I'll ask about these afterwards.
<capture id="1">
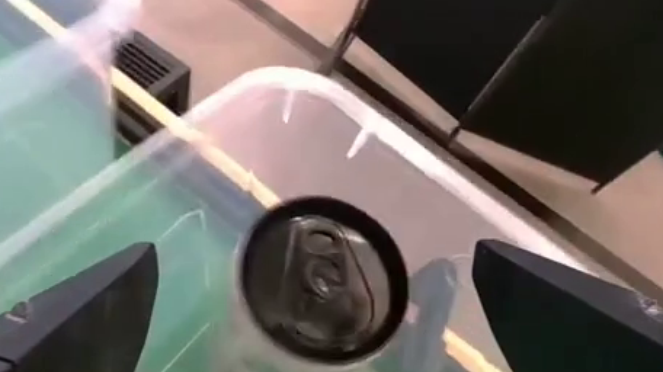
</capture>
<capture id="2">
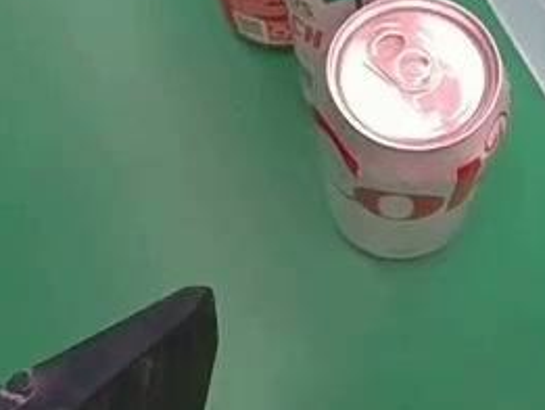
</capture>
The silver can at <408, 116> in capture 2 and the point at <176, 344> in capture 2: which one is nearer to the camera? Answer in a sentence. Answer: In the comparison between the silver can at <408, 116> in capture 2 and the point at <176, 344> in capture 2, the closer to the camera is the point at <176, 344> in capture 2.
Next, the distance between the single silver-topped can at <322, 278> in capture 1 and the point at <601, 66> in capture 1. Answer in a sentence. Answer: From the single silver-topped can at <322, 278> in capture 1 to the point at <601, 66> in capture 1 it is 1.40 m.
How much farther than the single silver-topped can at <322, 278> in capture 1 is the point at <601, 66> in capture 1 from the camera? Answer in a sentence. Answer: Behind the single silver-topped can at <322, 278> in capture 1, at a greater camera distance, sits the point at <601, 66> in capture 1, by 1.15 m.
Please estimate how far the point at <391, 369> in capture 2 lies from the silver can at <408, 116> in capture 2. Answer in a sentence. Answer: The Euclidean distance from the point at <391, 369> in capture 2 to the silver can at <408, 116> in capture 2 measures 0.14 m.
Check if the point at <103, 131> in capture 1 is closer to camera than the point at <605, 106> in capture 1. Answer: yes
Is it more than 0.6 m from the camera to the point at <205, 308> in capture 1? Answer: no
